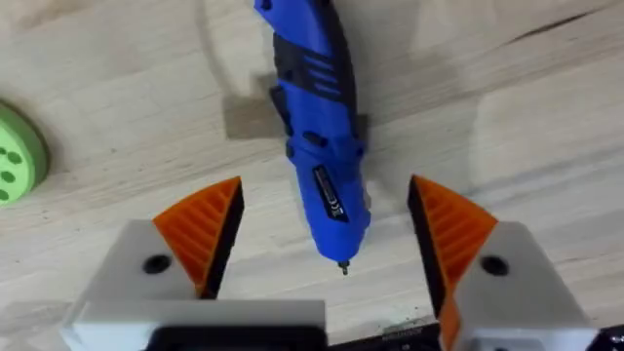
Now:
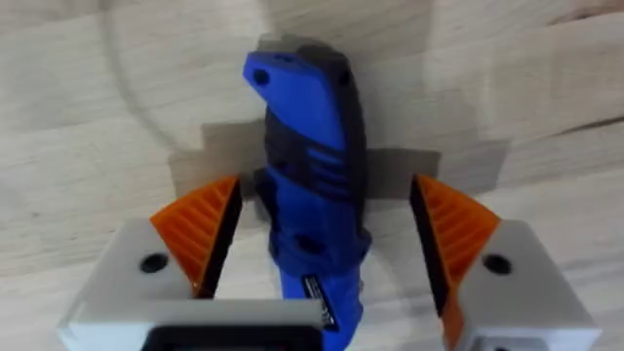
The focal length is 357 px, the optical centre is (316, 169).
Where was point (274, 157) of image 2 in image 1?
[282, 70]
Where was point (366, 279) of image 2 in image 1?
[372, 193]
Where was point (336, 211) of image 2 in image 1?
[332, 108]
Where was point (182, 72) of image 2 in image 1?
[213, 21]
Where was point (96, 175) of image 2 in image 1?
[155, 113]
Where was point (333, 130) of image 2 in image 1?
[321, 40]
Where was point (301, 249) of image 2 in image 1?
[310, 144]
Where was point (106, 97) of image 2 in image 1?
[161, 47]
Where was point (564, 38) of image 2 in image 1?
out of view
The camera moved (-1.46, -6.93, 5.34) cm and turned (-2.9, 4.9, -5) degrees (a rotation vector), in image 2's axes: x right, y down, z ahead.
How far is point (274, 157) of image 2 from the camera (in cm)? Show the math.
Match in image 1: (282, 70)
Lens distortion: small
Without the rotation = (282, 70) rotated by (2.9, -4.9, 5) degrees = (260, 45)
Parallax in y = 45 - 157 = -112 px
Pixels from centre = 45 - 169 = -124 px
Depth = (focal length * move down - pixels from centre * move ahead) / parallax = (357 * (-6.93) - (-124) * 5.34) / (-112) = (-2474.01 - (-662.16)) / (-112) = -1811.85 / (-112) = 16.2 cm
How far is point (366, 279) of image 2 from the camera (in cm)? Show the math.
Match in image 1: (372, 193)
Lens distortion: small
Without the rotation = (372, 193) rotated by (2.9, -4.9, 5) degrees = (340, 178)
Parallax in y = 178 - 279 = -101 px
Pixels from centre = 178 - 169 = 9 px
Depth = (focal length * move down - pixels from centre * move ahead) / parallax = (357 * (-6.93) - 9 * 5.34) / (-101) = (-2474.01 - 48.06) / (-101) = -2522.07 / (-101) = 25.0 cm
